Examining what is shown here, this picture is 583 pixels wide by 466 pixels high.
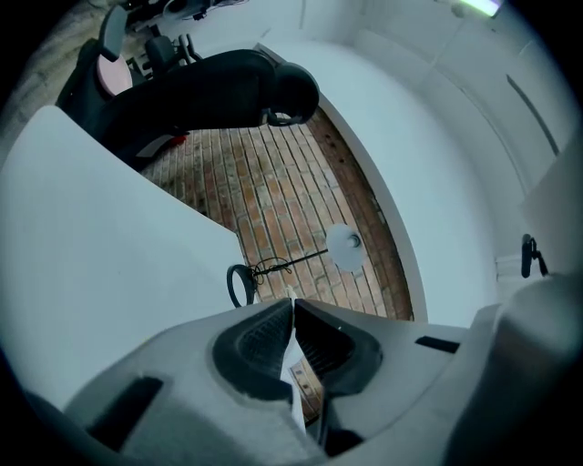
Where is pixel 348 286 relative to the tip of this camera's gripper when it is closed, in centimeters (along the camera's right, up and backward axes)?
(25.0, -19.1, -45.5)

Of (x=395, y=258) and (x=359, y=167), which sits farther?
(x=359, y=167)

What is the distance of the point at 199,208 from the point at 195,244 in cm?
44.5

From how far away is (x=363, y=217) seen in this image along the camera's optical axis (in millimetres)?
633

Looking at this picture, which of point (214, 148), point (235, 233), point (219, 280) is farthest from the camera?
point (214, 148)

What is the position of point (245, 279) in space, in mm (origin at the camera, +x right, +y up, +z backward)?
(-152, -162, -435)

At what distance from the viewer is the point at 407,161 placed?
559 mm

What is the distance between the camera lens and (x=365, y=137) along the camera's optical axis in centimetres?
56.7

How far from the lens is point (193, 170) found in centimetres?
61.7

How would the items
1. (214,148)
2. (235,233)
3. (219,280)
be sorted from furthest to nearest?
1. (214,148)
2. (235,233)
3. (219,280)

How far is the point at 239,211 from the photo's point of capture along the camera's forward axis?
593 mm

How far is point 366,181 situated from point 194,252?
2.666 ft

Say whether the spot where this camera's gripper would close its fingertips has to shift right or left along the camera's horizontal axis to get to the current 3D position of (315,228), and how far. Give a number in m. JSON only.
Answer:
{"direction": "right", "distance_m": 0.103}

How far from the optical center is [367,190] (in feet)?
2.179

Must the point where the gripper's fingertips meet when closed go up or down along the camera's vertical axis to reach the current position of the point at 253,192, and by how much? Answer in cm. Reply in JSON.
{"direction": "up", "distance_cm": 23.8}

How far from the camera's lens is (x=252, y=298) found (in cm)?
42.6

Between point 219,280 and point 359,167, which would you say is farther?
point 359,167

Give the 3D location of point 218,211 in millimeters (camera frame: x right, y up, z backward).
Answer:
(-334, 94, -585)

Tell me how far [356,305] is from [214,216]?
77.0 centimetres

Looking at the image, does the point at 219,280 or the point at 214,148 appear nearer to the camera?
the point at 219,280

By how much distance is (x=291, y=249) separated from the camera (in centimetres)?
57.9

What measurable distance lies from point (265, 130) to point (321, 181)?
1.521 feet

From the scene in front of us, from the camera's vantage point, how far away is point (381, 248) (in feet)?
1.995

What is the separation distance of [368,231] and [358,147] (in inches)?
16.91

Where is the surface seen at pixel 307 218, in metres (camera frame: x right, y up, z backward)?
(0.075, 0.059, -0.610)

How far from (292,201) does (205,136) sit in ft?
2.296

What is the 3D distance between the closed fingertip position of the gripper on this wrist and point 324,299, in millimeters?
517
